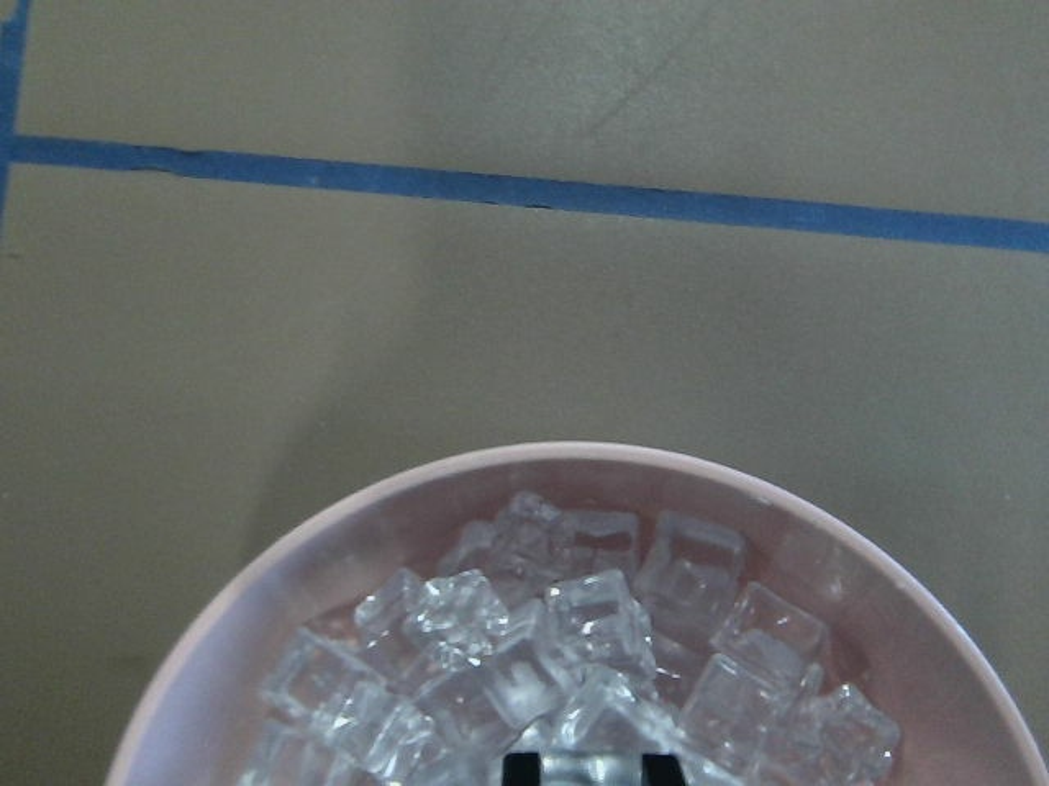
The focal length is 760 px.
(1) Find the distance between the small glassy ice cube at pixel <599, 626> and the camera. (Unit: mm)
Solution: 196
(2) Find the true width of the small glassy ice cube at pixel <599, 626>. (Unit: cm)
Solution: 2.5
